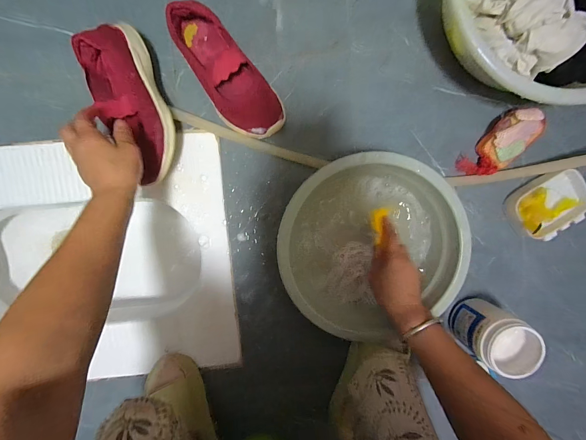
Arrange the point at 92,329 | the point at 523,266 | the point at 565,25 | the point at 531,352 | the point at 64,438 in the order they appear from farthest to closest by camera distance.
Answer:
the point at 523,266, the point at 531,352, the point at 565,25, the point at 92,329, the point at 64,438

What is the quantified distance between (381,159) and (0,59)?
64.3cm

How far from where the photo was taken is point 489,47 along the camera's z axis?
0.369 metres

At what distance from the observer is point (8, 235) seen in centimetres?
58.2

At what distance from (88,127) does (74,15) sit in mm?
261

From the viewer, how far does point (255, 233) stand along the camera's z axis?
496 millimetres

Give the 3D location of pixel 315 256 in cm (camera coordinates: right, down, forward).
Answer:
(3.7, 6.1, 45.4)

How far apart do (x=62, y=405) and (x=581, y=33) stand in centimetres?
68.1

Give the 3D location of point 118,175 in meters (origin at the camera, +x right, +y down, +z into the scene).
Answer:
(-0.211, -0.054, 0.333)

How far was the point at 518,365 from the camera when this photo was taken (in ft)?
1.453

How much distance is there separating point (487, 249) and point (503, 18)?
365mm

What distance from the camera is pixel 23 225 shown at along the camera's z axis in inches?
23.83

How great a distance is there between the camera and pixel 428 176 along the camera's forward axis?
15.52 inches

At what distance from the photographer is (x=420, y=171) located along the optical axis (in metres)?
0.394

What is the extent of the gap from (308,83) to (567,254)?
1.866 feet

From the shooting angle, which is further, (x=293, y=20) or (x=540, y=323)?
(x=540, y=323)

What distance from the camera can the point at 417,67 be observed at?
467 mm

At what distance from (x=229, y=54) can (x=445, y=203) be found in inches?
15.10

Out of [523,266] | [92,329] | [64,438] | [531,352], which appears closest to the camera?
[64,438]

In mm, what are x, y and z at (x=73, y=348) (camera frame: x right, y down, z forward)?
(-185, 109, 232)

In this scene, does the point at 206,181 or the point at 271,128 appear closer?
the point at 271,128

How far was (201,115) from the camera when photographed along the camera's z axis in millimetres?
472

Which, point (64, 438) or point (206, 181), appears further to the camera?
point (206, 181)
